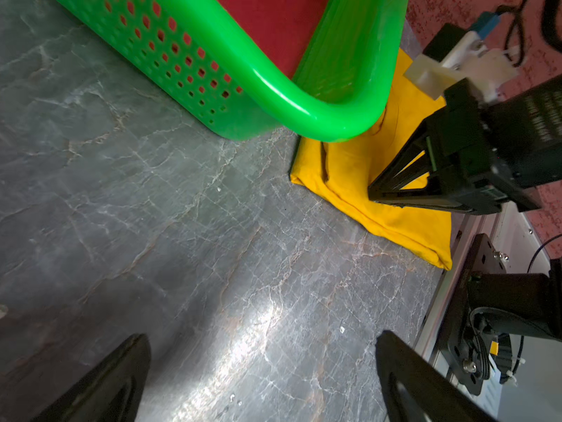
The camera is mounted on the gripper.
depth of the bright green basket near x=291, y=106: 0.092 m
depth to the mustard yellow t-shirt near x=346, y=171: 0.233 m
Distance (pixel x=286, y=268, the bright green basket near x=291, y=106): 0.124 m
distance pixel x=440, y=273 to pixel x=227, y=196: 0.281 m
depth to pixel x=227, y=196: 0.172 m
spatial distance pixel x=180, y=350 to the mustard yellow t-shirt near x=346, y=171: 0.192 m
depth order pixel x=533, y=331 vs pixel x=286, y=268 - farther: Pixel x=533, y=331
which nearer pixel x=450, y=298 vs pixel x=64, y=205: Pixel x=64, y=205
